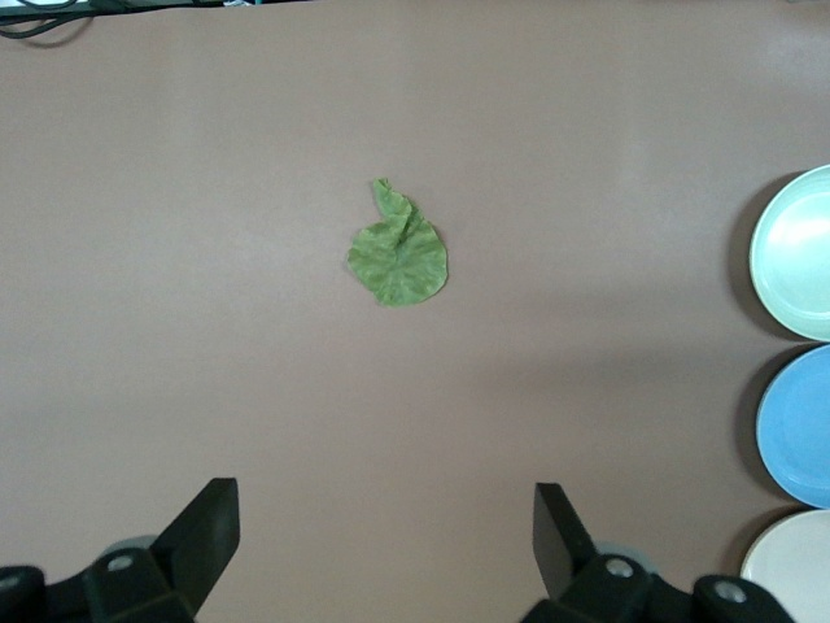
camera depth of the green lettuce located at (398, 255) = 0.59 m
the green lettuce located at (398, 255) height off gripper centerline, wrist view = up by 0.10 m
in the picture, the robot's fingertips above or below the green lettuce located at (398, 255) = below
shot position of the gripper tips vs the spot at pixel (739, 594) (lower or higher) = higher
